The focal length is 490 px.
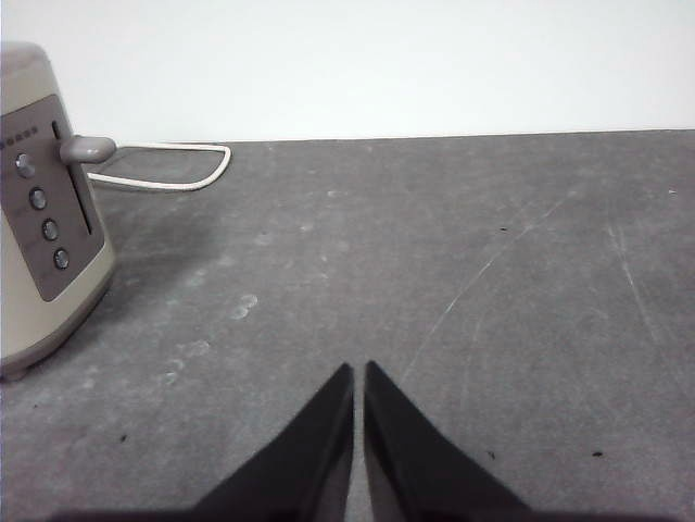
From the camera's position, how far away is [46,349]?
1.018 feet

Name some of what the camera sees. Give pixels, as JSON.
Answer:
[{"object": "white cord", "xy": [166, 186]}]

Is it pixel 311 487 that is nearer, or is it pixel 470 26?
pixel 311 487

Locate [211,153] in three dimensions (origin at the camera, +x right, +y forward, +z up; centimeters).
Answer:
(-19.9, 67.4, 14.5)

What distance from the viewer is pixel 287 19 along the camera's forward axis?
0.63 meters

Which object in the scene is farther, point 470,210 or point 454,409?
point 470,210

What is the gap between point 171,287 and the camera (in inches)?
15.51

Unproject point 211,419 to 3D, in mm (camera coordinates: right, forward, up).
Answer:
(-82, 278, -90)

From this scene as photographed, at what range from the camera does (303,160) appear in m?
0.64

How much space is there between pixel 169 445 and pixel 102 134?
1.959ft

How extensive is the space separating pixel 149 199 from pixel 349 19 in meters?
0.34

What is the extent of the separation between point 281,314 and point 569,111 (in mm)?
537

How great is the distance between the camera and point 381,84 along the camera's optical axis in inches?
26.38

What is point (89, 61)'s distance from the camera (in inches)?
26.18

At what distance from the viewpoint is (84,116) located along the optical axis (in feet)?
2.31

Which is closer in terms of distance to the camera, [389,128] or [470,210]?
[470,210]

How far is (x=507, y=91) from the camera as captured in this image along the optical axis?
0.67 m

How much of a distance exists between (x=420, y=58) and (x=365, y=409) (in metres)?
0.63
